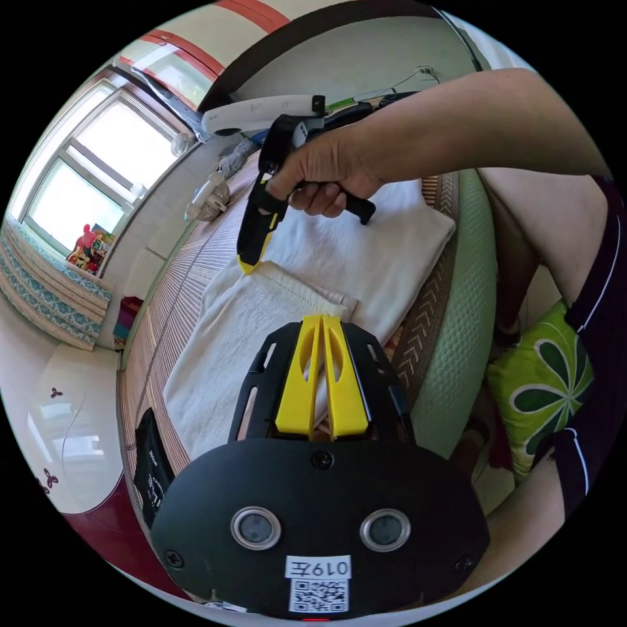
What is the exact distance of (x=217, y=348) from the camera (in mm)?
314

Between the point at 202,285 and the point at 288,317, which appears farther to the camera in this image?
the point at 202,285

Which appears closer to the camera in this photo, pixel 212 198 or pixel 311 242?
pixel 311 242

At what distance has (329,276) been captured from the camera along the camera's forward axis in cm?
29.8

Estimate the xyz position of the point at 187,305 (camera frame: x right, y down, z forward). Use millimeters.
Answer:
(-501, -45, 599)

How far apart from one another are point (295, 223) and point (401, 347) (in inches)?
13.55

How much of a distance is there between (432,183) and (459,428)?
1.518ft

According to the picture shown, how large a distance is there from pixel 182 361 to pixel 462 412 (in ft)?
1.70

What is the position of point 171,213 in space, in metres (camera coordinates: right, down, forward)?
(-1.695, -1.194, 1.515)

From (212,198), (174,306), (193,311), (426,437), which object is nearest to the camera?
(426,437)

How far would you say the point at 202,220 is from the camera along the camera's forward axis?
1054mm

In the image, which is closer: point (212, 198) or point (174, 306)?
point (174, 306)

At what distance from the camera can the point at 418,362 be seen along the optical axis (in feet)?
0.70

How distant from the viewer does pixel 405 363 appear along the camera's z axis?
22.0cm

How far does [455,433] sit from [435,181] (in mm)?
472

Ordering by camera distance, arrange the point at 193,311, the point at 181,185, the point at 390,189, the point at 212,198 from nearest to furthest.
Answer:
the point at 390,189, the point at 193,311, the point at 212,198, the point at 181,185

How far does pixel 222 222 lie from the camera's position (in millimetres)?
823

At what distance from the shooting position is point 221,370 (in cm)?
29.2

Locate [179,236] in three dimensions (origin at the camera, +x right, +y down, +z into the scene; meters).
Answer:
(-1.627, -0.951, 1.669)

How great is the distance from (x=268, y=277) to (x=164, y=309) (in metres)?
0.97

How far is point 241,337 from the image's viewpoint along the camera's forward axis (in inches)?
11.75

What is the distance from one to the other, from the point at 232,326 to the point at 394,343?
0.27 metres

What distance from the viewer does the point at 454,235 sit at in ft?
0.79
